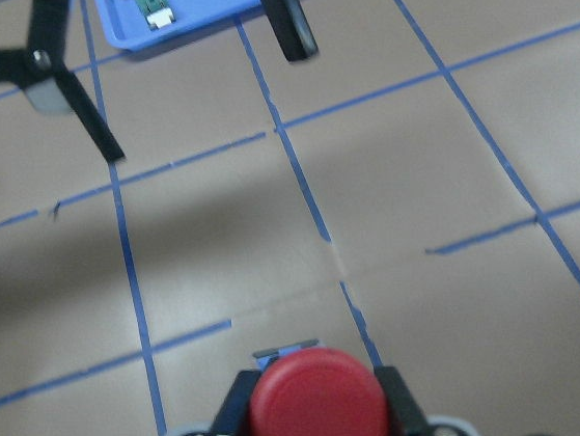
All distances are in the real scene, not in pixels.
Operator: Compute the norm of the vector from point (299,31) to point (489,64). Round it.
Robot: About 51 cm.
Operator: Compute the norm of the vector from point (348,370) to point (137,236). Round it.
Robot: About 53 cm.
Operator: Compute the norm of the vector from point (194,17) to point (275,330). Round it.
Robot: About 49 cm.
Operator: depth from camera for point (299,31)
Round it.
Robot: That's 24 cm.
